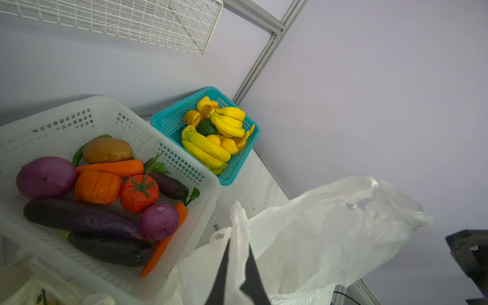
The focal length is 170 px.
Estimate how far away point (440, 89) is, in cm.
43.7
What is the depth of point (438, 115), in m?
0.449
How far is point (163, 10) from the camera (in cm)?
34.0
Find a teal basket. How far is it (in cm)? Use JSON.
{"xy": [166, 121], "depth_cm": 49.0}
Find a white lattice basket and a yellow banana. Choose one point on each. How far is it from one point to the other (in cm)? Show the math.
White lattice basket: at (56, 130), depth ~ 33.3 cm
Yellow banana: at (199, 139), depth ~ 51.2 cm
Difference across the image ~ 23.5 cm
Depth difference = 51.2 - 33.3 = 17.9 cm
Distance = sqrt(difference across the image**2 + depth difference**2) = sqrt(23.5**2 + 17.9**2) = 29.5 cm
